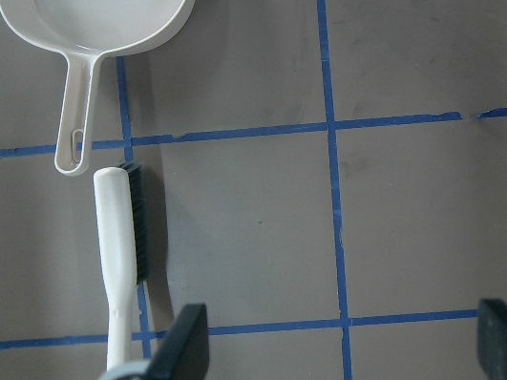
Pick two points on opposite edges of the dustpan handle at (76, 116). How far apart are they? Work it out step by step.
True size ≈ 12.6 cm
Endpoints: (70, 175), (84, 56)
Apparent size = √((84 − 70)² + (175 − 56)²) = 120 px
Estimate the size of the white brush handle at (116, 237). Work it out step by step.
True size ≈ 20.8 cm
Endpoints: (111, 168), (125, 361)
Apparent size = √((125 − 111)² + (361 − 168)²) = 194 px
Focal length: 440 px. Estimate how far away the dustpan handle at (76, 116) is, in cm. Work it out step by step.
Distance = focal length × true size / apparent size = 440 × 12.6 / 120 = 46.2 cm
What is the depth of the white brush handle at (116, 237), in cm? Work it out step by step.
Distance = focal length × true size / apparent size = 440 × 20.8 / 194 = 47.2 cm
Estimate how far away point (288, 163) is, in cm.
52.3
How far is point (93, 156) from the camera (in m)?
0.528
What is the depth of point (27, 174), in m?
0.532
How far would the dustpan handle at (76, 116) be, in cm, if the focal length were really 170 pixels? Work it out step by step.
Distance = focal length × true size / apparent size = 170 × 12.6 / 120 = 17.9 cm
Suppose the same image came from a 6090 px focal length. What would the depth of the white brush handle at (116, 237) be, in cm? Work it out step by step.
Distance = focal length × true size / apparent size = 6090 × 20.8 / 194 = 652.9 cm
